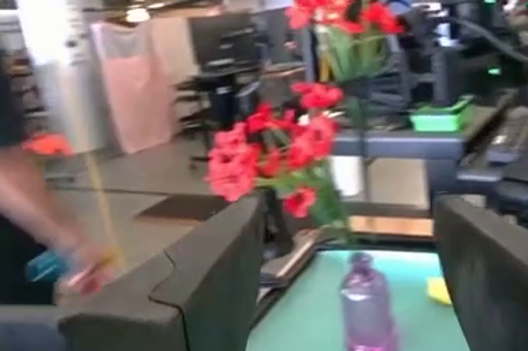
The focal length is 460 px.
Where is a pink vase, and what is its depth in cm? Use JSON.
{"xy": [372, 340], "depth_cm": 54.4}
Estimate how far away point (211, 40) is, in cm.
412.1
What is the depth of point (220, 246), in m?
0.076
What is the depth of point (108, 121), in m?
5.605
